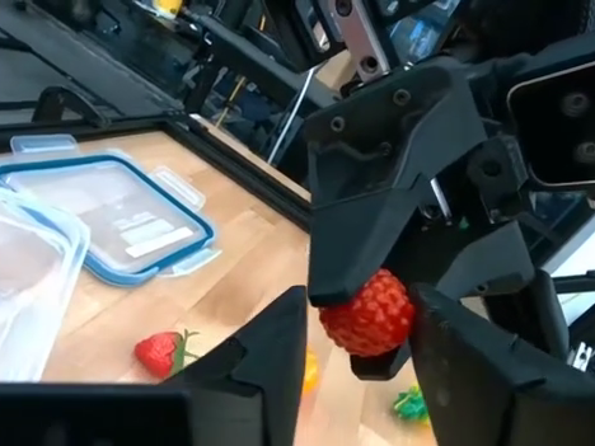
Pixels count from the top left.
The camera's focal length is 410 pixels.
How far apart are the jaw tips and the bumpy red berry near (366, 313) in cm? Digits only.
1.3
